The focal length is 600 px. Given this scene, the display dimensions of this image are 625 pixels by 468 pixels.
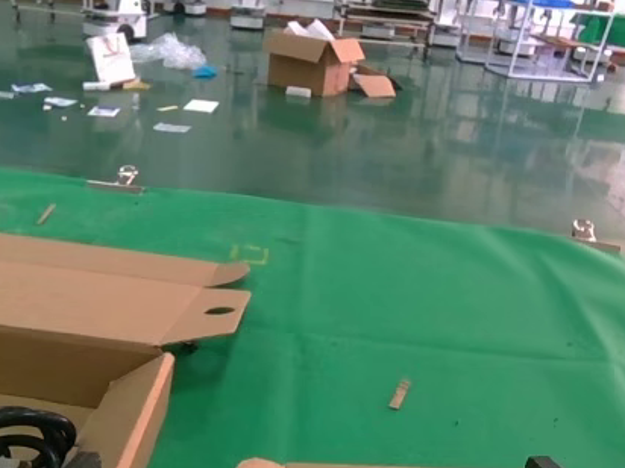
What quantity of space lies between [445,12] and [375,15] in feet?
2.128

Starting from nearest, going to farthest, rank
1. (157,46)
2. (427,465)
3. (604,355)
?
(427,465)
(604,355)
(157,46)

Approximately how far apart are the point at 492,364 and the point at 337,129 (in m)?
3.196

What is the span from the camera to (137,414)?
32.8 centimetres

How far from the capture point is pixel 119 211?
2.225 feet

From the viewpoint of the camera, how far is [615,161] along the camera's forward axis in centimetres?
361.2

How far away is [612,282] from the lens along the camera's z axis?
2.107 ft

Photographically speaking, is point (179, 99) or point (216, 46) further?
point (216, 46)

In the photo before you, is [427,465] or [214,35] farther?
[214,35]

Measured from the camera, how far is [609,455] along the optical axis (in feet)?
1.384

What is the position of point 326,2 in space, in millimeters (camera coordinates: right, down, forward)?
(138, -2266, 5742)

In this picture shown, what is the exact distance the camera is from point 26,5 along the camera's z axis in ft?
19.106

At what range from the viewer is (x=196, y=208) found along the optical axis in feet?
2.328

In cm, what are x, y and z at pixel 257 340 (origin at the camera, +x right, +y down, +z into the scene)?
(-4.6, 8.8, 49.6)

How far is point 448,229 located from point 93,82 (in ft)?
12.367

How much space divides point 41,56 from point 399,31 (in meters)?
3.231

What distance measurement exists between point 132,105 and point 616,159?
2.951 metres

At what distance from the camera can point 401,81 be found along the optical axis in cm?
468.5

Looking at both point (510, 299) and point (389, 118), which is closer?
point (510, 299)

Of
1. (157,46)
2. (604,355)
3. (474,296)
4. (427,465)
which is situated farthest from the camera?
(157,46)

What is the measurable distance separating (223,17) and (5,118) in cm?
329.1

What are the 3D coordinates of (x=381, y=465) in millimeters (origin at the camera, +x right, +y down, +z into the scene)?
(44, 149, 388)

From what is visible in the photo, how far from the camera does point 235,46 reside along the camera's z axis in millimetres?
5257
